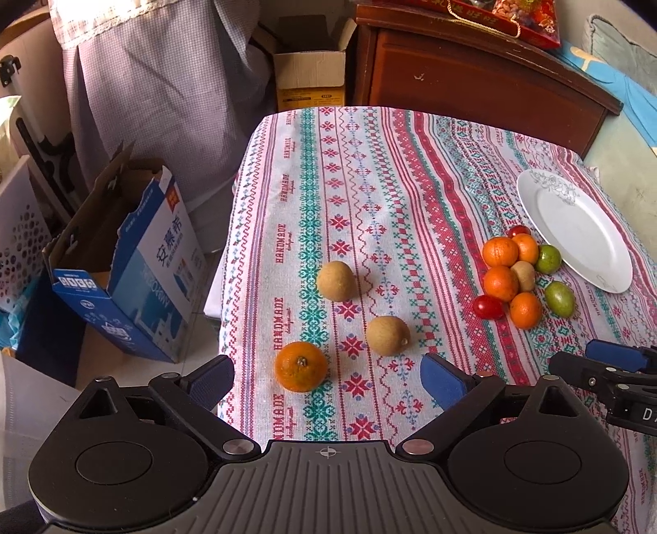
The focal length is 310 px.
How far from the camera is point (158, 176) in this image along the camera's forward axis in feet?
1.280

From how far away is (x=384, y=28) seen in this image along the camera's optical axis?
0.948ft

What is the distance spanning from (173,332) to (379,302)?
41.8cm

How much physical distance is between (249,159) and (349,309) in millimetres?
215

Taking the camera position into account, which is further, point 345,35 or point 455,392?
point 345,35

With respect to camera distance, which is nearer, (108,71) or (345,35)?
(108,71)

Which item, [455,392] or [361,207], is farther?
[361,207]

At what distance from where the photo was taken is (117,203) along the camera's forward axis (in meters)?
0.417

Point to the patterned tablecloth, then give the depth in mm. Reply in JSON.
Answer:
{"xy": [369, 172], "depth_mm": 314}

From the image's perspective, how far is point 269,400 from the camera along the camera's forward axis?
176 millimetres

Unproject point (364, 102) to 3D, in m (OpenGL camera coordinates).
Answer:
(0.051, 0.265, -0.393)

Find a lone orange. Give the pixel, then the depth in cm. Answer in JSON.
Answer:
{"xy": [301, 366], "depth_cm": 16.8}

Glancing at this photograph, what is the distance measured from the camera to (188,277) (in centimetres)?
53.3

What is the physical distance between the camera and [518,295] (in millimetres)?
214

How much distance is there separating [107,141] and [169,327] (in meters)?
0.341

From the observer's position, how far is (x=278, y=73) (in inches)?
17.44

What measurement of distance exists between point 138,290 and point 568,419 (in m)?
0.465

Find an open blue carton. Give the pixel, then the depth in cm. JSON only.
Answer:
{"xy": [123, 263], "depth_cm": 33.0}

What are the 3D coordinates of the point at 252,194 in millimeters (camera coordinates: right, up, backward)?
(-75, 86, -282)

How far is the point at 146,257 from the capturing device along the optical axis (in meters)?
0.387
